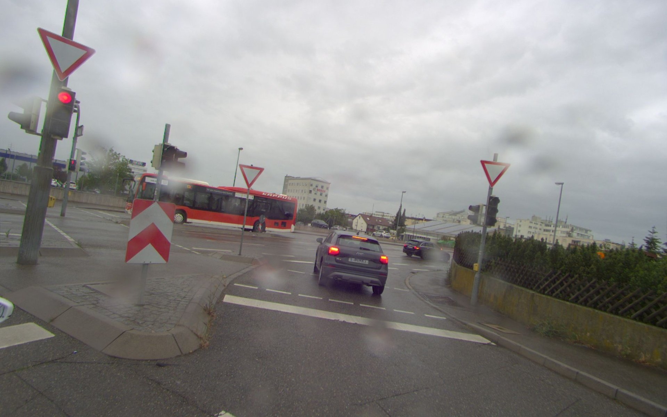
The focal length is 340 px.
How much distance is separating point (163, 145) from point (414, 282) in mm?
9673

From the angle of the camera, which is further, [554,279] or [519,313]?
[519,313]

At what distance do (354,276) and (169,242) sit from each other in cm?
509

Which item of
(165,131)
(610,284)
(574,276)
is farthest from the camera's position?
(165,131)

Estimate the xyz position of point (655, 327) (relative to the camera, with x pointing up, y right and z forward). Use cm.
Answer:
(-176, 535, 574)

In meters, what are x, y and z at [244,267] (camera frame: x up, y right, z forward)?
(-1.35, -2.58, 9.75)

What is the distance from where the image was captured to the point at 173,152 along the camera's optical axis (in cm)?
822

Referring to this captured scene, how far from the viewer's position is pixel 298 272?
10674 mm

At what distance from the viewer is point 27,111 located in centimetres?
590

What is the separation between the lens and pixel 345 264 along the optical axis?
864 centimetres

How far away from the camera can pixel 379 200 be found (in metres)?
8.61

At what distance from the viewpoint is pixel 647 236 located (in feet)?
106

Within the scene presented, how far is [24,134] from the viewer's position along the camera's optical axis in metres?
5.81

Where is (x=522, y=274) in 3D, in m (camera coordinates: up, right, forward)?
(-1.40, 4.86, 8.90)

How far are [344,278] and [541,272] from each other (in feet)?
15.6

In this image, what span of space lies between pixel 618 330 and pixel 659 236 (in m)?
36.0

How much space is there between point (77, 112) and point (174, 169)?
240 centimetres

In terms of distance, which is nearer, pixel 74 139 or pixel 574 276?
pixel 74 139

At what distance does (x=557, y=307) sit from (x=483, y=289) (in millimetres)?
3088

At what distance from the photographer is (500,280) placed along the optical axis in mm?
9631

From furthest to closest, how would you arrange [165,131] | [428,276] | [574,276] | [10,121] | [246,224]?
1. [246,224]
2. [428,276]
3. [165,131]
4. [574,276]
5. [10,121]

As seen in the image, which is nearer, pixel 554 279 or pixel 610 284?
pixel 610 284

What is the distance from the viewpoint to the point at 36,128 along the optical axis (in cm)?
599
